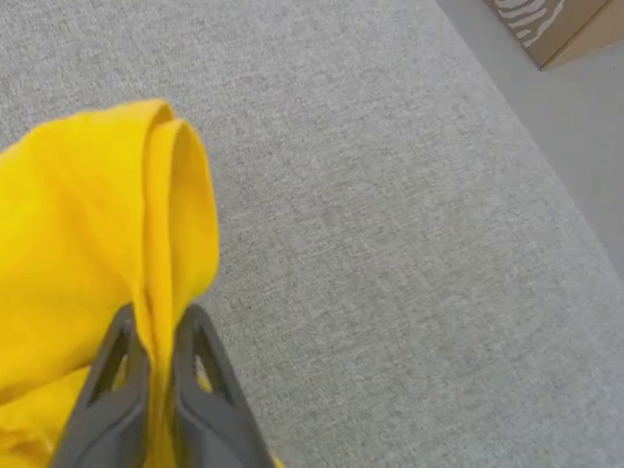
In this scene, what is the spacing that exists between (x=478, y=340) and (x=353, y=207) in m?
0.056

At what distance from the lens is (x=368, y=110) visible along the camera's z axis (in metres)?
0.208

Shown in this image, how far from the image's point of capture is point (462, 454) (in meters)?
0.175

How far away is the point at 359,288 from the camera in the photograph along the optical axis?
17.9 cm

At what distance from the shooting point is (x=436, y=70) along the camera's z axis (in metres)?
0.230

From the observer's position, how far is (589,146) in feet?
2.304

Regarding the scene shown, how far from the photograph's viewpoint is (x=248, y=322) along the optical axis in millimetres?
161

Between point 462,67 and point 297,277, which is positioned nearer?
point 297,277

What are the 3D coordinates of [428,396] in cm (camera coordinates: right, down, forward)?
(3.3, 4.8, 17.7)

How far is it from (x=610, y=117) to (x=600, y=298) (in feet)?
1.898

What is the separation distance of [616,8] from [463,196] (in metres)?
0.567

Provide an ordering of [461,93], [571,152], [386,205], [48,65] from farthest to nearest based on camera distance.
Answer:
[571,152] → [461,93] → [386,205] → [48,65]

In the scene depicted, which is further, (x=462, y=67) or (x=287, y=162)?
(x=462, y=67)

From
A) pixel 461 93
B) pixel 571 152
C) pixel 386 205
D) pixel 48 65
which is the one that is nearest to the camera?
pixel 48 65

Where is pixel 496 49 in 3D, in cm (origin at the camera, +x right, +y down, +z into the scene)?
(20.8, -21.5, 73.0)

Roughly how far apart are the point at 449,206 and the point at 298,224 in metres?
0.055

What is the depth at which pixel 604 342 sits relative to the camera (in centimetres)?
21.2

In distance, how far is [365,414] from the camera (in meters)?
0.167

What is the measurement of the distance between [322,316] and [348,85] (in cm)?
8.6

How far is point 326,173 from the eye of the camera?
0.190 meters

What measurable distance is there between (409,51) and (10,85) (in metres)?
0.147

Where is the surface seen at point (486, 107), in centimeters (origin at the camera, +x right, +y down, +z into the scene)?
(6.3, -4.7, 23.2)
